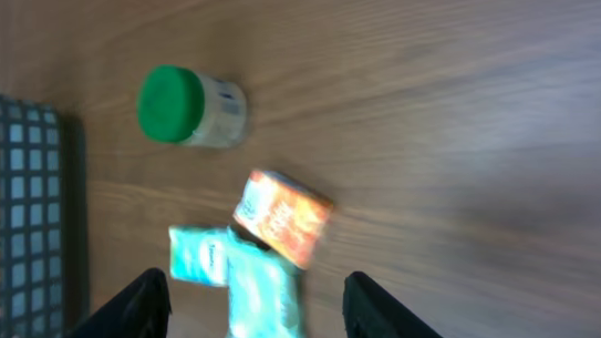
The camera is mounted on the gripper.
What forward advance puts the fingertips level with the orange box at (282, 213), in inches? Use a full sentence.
Along the gripper's pointing direction, the orange box at (282, 213) lies ahead of the fingertips by 6.9in.
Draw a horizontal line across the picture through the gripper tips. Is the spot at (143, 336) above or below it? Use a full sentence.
In the picture, the spot at (143, 336) is below the gripper tips.
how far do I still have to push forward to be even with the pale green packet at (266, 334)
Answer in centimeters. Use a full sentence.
The pale green packet at (266, 334) lies ahead of the gripper tips, along the gripper axis, by 14.1cm.
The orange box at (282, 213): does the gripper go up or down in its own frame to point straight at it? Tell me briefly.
Move the gripper down.
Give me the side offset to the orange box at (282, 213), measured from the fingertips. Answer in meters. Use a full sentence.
In the left-right direction, the orange box at (282, 213) is displaced from the claw by 0.018m to the right.
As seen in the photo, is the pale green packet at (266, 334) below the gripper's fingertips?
Yes.
